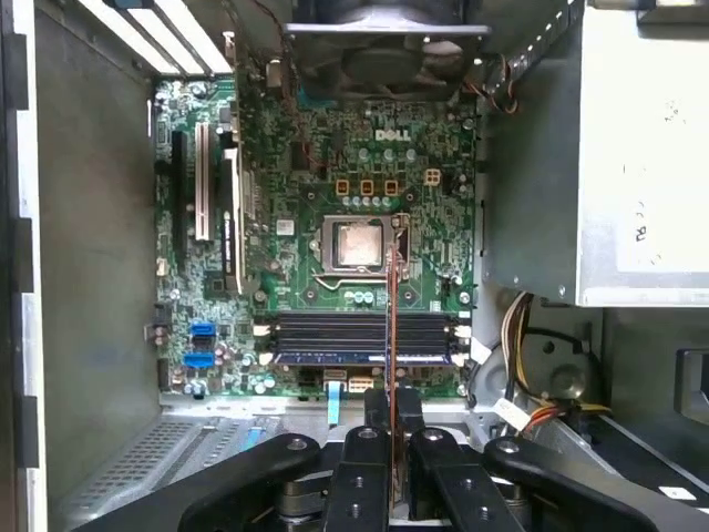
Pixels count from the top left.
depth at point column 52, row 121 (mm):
228
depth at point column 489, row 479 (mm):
95
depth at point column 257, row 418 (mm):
351
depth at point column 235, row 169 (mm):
263
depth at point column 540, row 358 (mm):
351
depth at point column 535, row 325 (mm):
349
